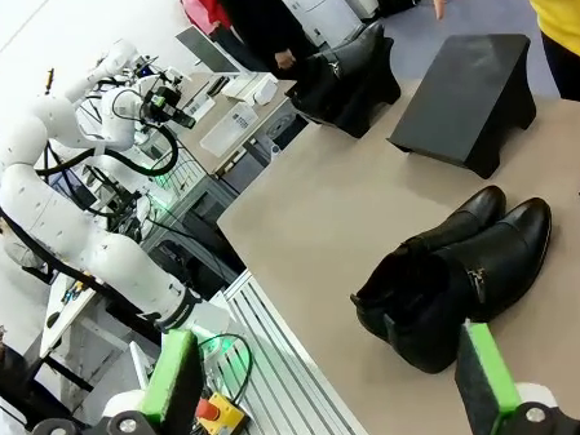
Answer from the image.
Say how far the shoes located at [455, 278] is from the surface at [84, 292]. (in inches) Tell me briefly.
Somewhere around 81.4 inches.
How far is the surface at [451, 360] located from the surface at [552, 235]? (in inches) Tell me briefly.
Straight line: 8.2 inches.
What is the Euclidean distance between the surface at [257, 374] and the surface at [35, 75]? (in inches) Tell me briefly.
About 183.2 inches apart.
